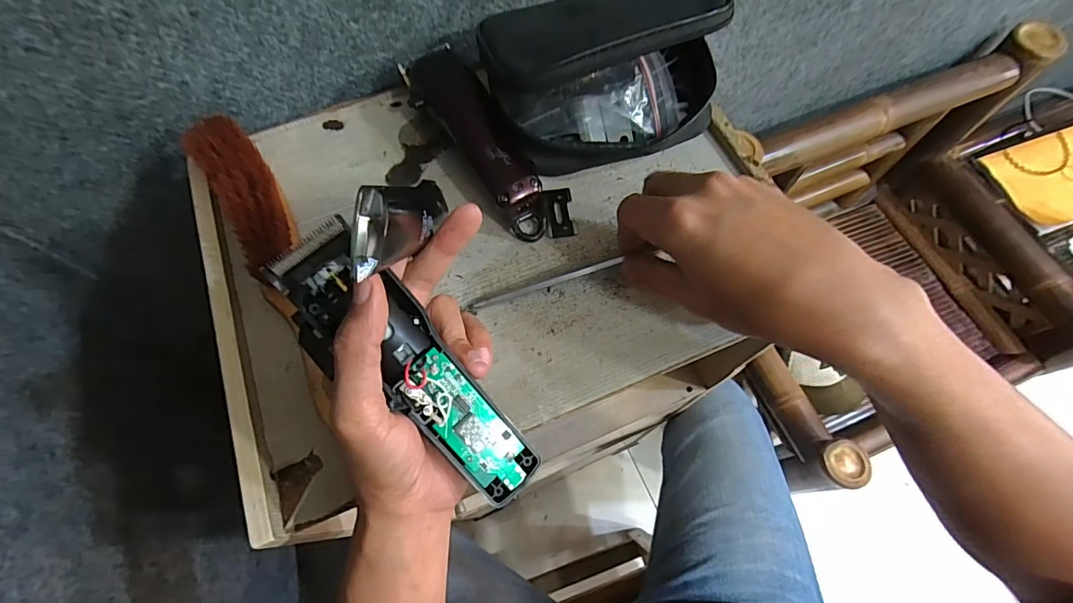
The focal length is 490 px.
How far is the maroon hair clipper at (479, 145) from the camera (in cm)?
36.0
